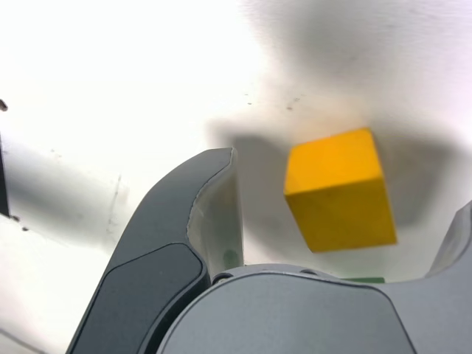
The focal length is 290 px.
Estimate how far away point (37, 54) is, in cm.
15.7
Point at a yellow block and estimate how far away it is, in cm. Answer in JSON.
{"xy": [335, 191], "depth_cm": 11.8}
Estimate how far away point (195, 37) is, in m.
0.132
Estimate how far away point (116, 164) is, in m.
0.196
